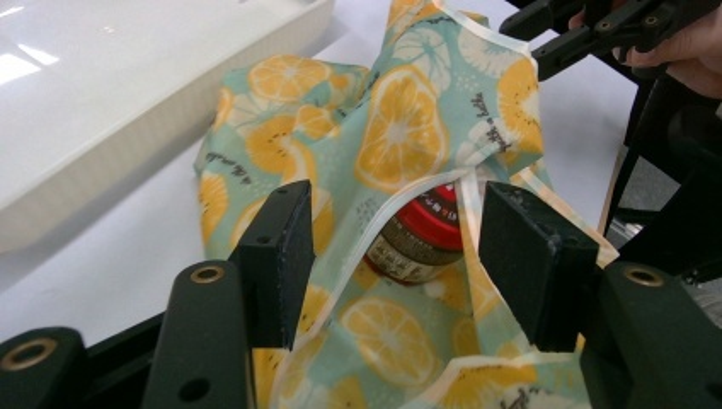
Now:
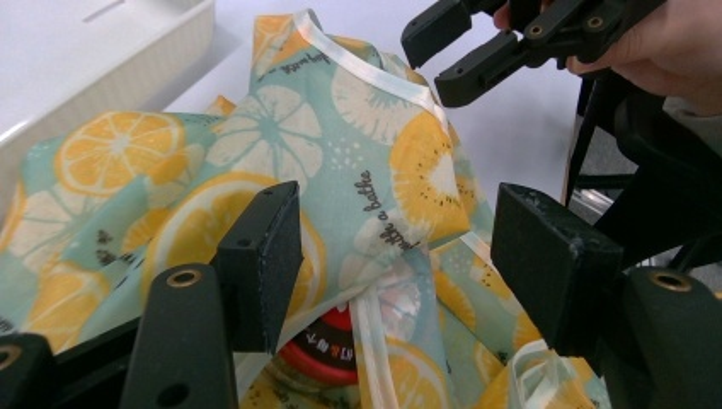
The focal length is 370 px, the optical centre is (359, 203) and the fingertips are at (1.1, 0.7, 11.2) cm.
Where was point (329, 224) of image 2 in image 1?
[452, 122]
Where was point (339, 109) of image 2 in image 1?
[462, 54]
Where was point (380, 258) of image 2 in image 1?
[483, 150]
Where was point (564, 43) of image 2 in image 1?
[626, 35]
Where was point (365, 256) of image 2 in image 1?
[475, 145]
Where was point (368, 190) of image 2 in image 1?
[480, 104]
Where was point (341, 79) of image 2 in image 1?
[464, 35]
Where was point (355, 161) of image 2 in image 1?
[471, 86]
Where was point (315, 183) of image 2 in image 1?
[446, 95]
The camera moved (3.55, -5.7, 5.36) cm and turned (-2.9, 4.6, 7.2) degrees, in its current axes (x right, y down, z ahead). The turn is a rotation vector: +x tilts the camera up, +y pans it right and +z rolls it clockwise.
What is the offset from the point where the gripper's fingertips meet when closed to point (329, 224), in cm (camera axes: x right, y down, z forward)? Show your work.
Match in image 1: (452, 122)
Lens distortion: small
Without the rotation = (452, 122) rotated by (2.9, -4.6, -7.2) degrees = (410, 94)
Parallax in y = 94 - 224 = -130 px
Pixels from centre = 94 - 203 = -109 px
Depth = (focal length · move down - pixels from centre · move ahead) / parallax = (370 · (-5.7) - (-109) · 5.36) / (-130) = (-2109 - (-584.24)) / (-130) = -1524.76 / (-130) = 11.7 cm
Right of the camera = (x - centre x) · depth / focal length = (329 - 359) · 11.7 / 370 = -0.9 cm
Down from the camera = (y - centre y) · depth / focal length = (224 - 203) · 11.7 / 370 = 0.7 cm
Offset = (right, down, depth) - fingertips = (-0.9, 0.7, 11.7) - (1.1, 0.7, 11.2) = (-2.0, 0.0, 0.5) cm
If I closed now, would that point be between the fingertips? maybe
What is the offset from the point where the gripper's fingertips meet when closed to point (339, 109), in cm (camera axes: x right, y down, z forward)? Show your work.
Match in image 1: (462, 54)
Lens distortion: small
Without the rotation = (462, 54) rotated by (2.9, -4.6, -7.2) degrees = (412, 25)
Parallax in y = 25 - 109 = -84 px
Pixels from centre = 25 - 203 = -178 px
Depth = (focal length · move down - pixels from centre · move ahead) / parallax = (370 · (-5.7) - (-178) · 5.36) / (-84) = (-2109 - (-954.08)) / (-84) = -1154.92 / (-84) = 13.7 cm
Right of the camera = (x - centre x) · depth / focal length = (339 - 359) · 13.7 / 370 = -0.7 cm
Down from the camera = (y - centre y) · depth / focal length = (109 - 203) · 13.7 / 370 = -3.5 cm
Offset = (right, down, depth) - fingertips = (-0.7, -3.5, 13.7) - (1.1, 0.7, 11.2) = (-1.8, -4.2, 2.5) cm
If I closed now, would that point be between the fingertips? no
